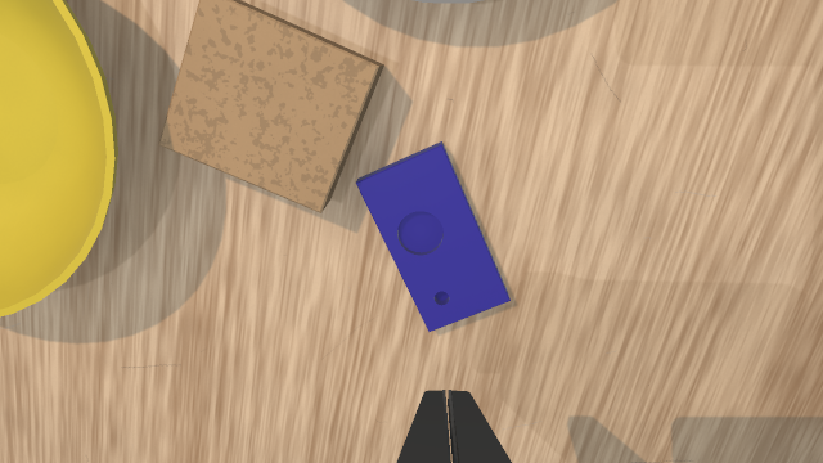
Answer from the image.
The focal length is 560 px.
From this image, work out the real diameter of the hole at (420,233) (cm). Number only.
2
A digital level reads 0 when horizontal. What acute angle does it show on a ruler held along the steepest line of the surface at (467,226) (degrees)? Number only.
1
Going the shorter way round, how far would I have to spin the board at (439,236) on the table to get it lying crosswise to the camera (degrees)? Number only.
66
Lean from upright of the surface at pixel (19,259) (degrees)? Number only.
40
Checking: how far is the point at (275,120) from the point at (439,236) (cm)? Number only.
8
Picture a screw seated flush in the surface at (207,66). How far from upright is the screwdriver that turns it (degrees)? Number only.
0
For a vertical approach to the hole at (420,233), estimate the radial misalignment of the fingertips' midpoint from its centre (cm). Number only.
1
